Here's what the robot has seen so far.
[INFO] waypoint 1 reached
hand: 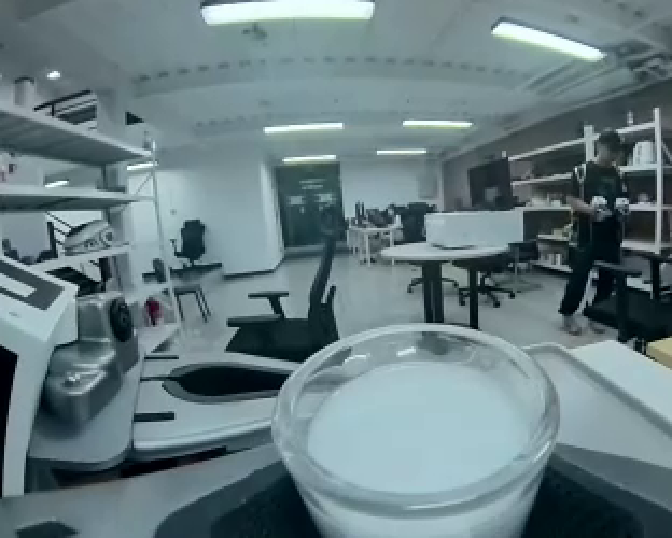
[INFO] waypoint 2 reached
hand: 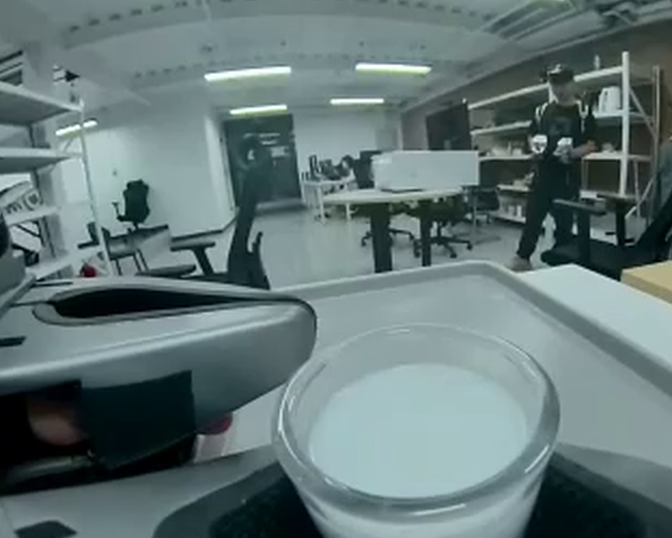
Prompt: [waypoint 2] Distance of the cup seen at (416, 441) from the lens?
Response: 0.07 metres.

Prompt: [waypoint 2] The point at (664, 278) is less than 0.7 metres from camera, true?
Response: Yes.

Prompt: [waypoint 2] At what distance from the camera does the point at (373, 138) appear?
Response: 5.97 metres.

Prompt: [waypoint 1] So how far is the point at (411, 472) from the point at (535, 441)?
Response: 0.03 metres.

